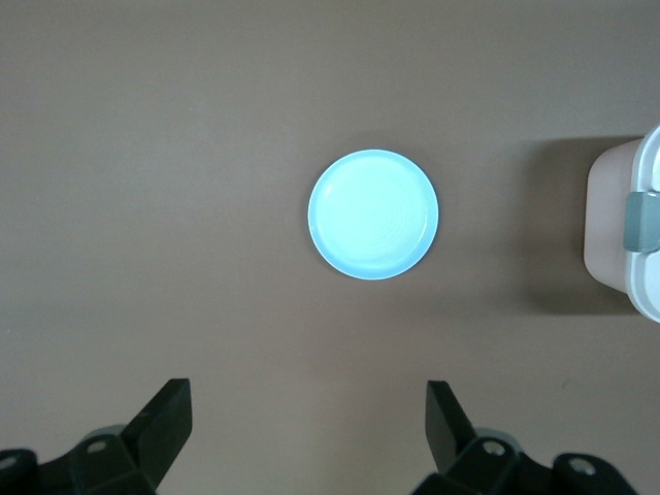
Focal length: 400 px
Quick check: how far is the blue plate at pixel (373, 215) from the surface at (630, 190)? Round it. About 0.31m
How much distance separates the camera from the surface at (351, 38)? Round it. About 0.56m
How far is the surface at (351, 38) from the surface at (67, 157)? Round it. About 0.46m
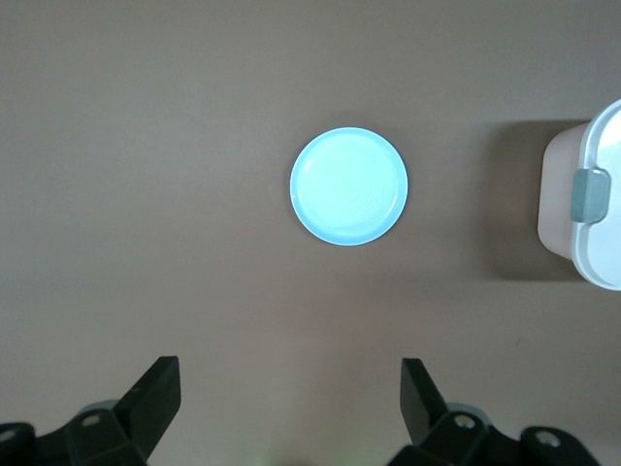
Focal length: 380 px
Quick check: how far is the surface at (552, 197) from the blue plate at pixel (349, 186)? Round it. About 0.30m
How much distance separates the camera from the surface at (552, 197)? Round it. About 0.55m
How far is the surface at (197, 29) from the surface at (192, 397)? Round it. About 0.63m
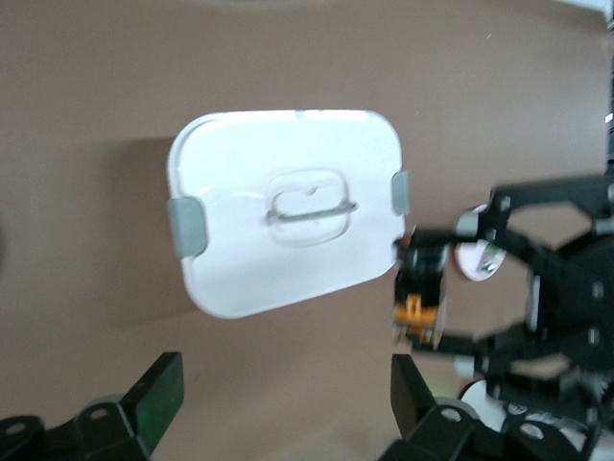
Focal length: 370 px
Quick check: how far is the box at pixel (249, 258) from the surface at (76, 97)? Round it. About 0.30m
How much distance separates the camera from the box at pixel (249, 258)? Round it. About 0.44m
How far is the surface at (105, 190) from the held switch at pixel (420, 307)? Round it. About 0.43m
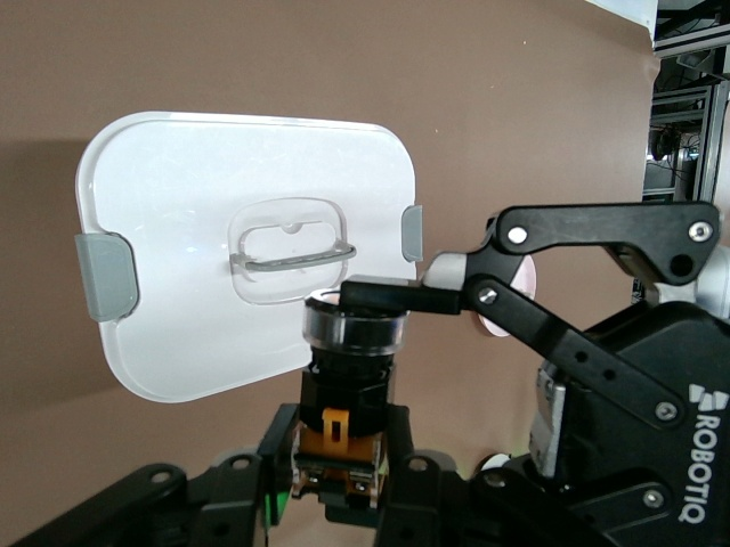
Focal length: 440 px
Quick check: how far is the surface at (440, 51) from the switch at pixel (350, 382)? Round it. About 0.70m
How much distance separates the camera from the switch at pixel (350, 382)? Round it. About 0.13m
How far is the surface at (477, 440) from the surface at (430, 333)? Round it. About 0.31m
